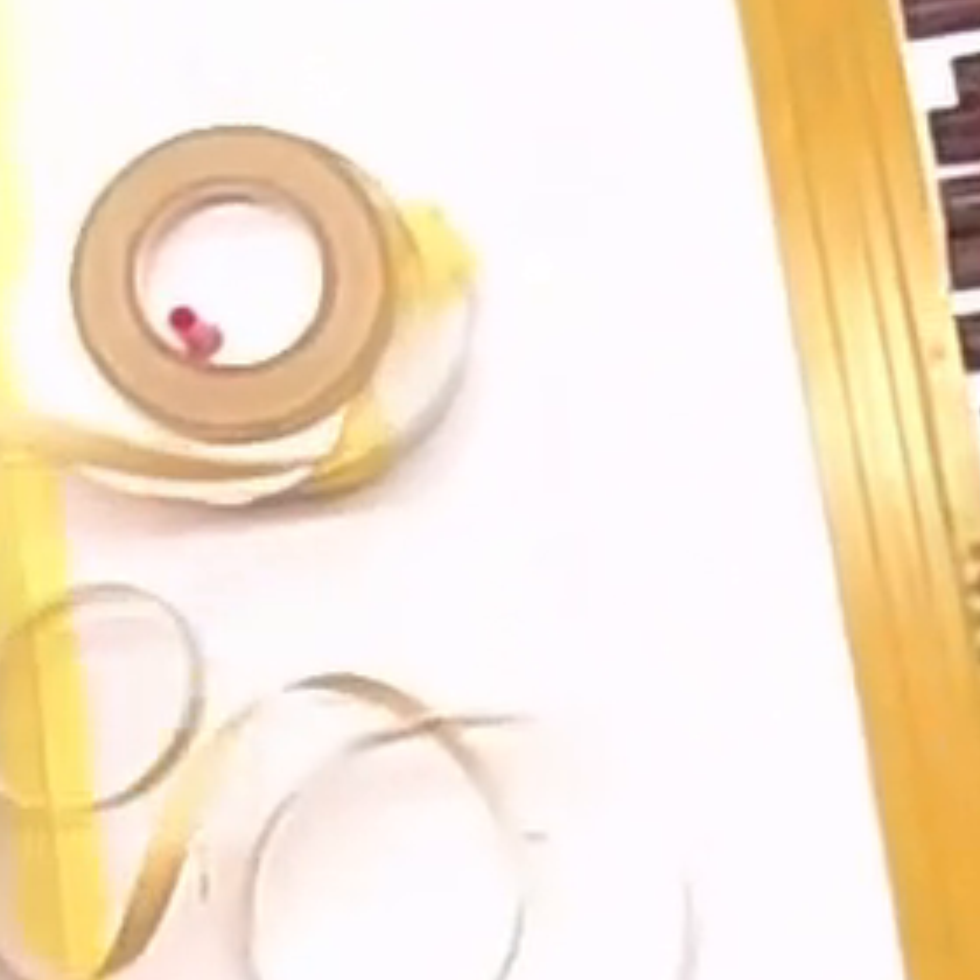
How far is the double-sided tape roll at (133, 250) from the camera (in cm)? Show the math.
Edge pixels: (68, 286), (400, 286)
Actual size ≈ 8.5 cm
Size in pixels = 400 - 68 = 332 px
Focal length ≈ 2380 px
Distance from the camera = focal length · actual size / size in pixels = 2380 · 8.5 / 332 = 60.9 cm
